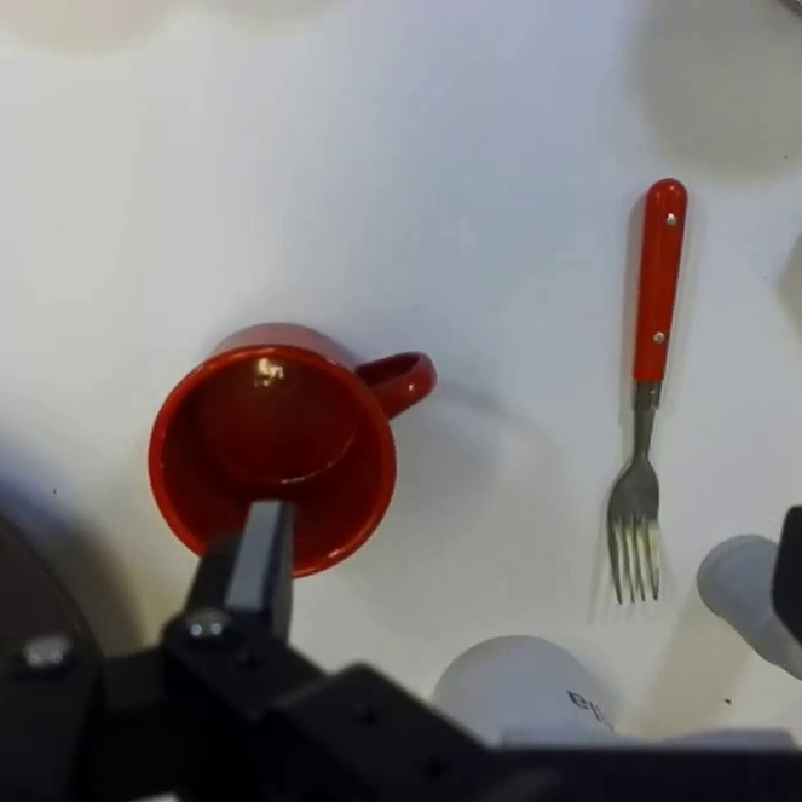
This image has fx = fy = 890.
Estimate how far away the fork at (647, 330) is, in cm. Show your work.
Actual size: about 20.2 cm
Edges: (629, 602), (658, 182)
Apparent size = sqrt((658 - 629)^2 + (602 - 182)^2) = 421 px
Distance = focal length * actual size / apparent size = 890 * 20.2 / 421 = 42.7 cm
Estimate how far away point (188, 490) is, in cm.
36.3
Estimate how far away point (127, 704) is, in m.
0.11
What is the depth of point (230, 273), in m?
0.39
